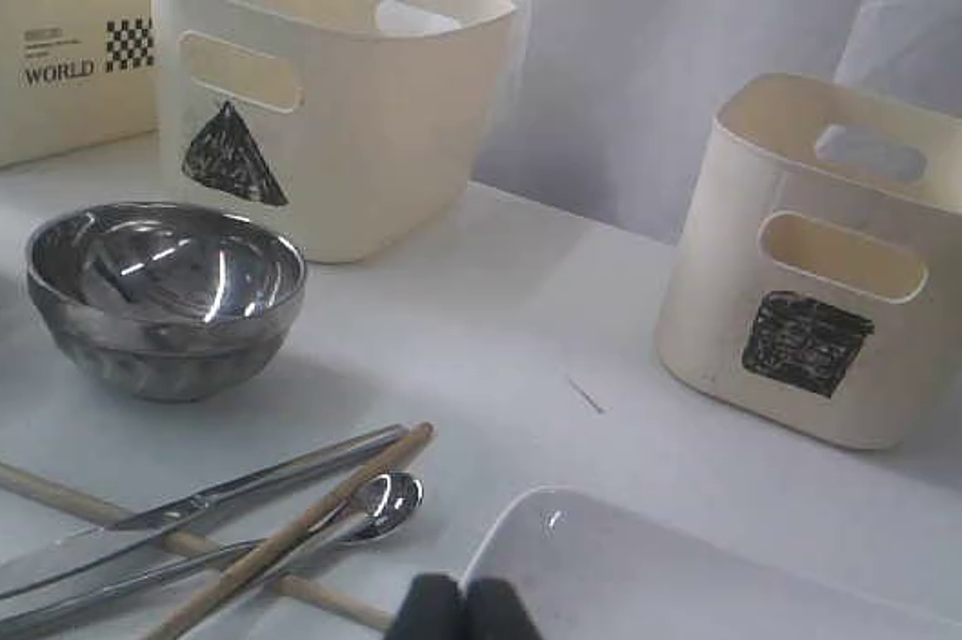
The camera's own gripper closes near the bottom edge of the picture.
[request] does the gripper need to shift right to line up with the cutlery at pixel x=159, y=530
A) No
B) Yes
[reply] A
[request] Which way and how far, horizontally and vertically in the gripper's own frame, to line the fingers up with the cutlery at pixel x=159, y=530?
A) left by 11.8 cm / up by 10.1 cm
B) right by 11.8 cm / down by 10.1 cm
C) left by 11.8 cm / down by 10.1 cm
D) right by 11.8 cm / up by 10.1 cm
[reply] C
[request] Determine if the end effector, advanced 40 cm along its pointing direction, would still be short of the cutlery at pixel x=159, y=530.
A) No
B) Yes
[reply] A
